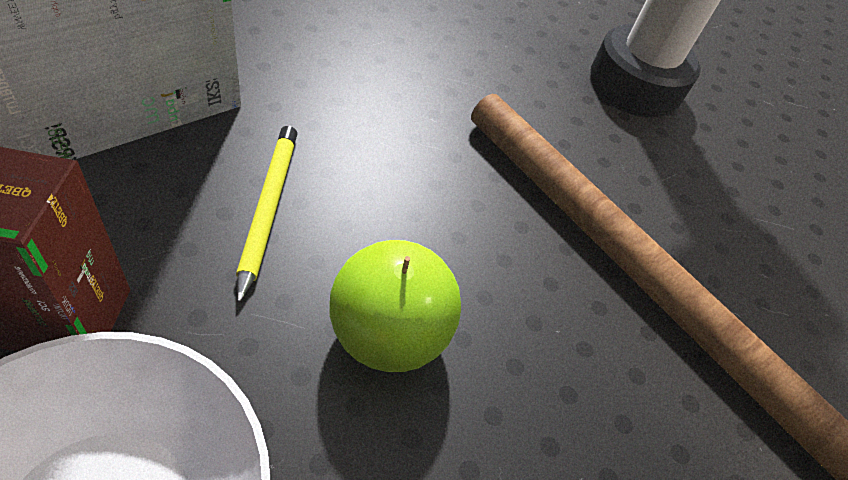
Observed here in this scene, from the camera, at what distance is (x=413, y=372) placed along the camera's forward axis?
0.297 metres

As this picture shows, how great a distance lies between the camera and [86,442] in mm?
248

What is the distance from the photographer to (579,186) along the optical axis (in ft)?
1.189

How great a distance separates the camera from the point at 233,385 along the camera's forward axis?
0.788 feet

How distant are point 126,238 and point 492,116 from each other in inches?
9.18

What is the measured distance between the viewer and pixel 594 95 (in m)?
0.464

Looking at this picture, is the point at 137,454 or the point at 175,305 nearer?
the point at 137,454

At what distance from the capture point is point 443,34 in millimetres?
479

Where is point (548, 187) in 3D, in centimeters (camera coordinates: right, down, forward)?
(7.8, -3.3, 37.3)

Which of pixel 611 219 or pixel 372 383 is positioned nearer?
pixel 372 383

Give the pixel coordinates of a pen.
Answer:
(265, 211)

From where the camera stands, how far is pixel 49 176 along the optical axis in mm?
217

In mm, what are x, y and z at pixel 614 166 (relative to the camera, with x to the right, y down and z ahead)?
(134, -52, 417)

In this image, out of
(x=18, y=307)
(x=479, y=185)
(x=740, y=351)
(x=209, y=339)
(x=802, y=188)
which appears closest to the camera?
(x=18, y=307)

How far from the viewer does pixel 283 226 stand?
1.107 ft

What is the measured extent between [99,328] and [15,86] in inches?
5.06

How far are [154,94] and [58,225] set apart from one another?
0.147 metres

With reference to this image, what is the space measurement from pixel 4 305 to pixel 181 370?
0.072 metres
